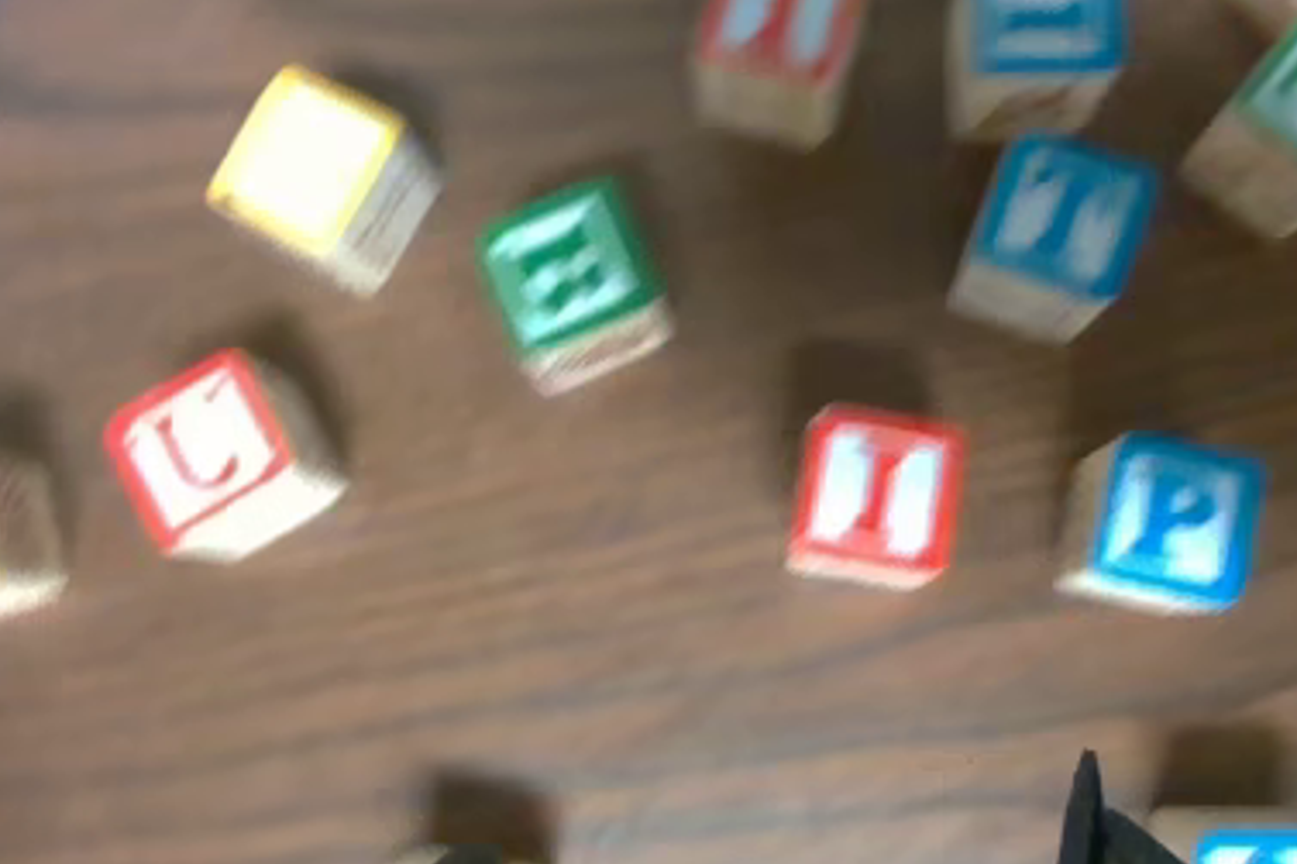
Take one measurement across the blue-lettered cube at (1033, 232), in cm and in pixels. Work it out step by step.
Real size ≈ 3.2 cm
Edges: (980, 215), (1130, 265)
Size in the image = √((1130 − 980)² + (265 − 215)²) = 158 px
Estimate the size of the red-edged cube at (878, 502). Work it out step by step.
Real size ≈ 3.4 cm
Edges: (866, 580), (892, 413)
Size in the image = √((892 − 866)² + (580 − 413)²) = 169 px
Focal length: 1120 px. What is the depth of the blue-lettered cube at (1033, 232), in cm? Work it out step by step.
Depth = focal length × real size ÷ size in the image = 1120 × 3.2 ÷ 158 = 22.7 cm
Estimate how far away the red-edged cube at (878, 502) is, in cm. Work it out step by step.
Depth = focal length × real size ÷ size in the image = 1120 × 3.4 ÷ 169 = 22.5 cm
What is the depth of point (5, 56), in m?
0.267
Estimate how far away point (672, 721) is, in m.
0.248
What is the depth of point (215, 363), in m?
0.227
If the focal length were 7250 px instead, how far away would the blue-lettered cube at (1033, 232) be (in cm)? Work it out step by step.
Depth = focal length × real size ÷ size in the image = 7250 × 3.2 ÷ 158 = 146.8 cm
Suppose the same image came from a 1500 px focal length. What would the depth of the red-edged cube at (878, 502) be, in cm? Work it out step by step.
Depth = focal length × real size ÷ size in the image = 1500 × 3.4 ÷ 169 = 30.2 cm
